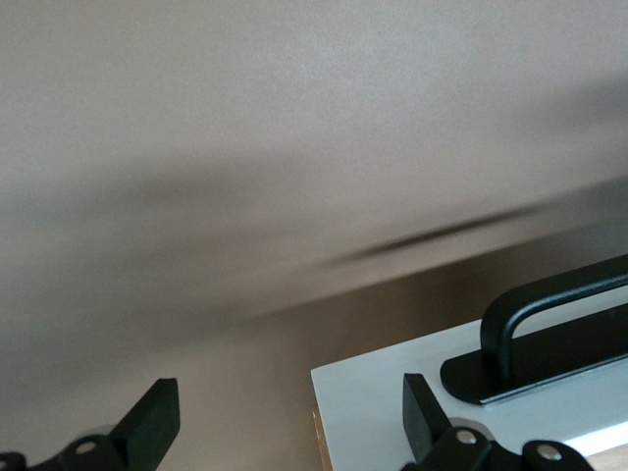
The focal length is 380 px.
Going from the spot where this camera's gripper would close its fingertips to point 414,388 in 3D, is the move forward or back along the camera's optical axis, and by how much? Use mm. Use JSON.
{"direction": "back", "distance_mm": 28}

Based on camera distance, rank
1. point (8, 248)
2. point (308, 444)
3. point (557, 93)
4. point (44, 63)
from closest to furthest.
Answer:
point (44, 63) < point (8, 248) < point (557, 93) < point (308, 444)

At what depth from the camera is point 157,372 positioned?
29.9 centimetres

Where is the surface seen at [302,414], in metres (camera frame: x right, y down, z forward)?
(-0.013, 0.155, 0.336)

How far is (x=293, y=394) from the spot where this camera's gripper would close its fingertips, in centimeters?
17.9

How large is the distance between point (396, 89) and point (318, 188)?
88mm

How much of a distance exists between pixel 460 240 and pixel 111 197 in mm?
263

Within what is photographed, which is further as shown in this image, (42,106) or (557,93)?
(557,93)

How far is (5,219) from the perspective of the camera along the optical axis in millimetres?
246

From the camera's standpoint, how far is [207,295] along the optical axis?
286 millimetres

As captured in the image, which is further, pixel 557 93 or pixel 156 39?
pixel 557 93

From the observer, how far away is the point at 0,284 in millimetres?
258

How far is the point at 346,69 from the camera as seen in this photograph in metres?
0.254

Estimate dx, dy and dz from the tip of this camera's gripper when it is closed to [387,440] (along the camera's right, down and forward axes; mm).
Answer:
(42, 28, 5)

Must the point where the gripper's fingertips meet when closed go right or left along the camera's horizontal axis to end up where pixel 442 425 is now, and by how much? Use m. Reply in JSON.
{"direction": "right", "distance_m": 0.048}

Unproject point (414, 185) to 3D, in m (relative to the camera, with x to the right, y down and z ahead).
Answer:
(0.074, -0.041, 0.288)

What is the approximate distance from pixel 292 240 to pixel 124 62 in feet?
0.518

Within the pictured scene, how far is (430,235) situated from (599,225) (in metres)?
0.159

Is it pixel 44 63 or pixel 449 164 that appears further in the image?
pixel 449 164

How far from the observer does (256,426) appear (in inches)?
13.04

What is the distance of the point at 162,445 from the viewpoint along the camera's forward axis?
134 mm

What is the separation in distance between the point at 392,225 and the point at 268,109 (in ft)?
0.413

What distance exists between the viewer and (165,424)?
13.6cm

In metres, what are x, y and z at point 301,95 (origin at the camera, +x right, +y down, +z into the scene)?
(-0.010, -0.097, 0.255)

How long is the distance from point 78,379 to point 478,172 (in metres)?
0.347

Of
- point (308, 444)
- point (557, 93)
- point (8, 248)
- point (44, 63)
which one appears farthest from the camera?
point (308, 444)

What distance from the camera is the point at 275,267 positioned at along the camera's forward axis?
0.948ft
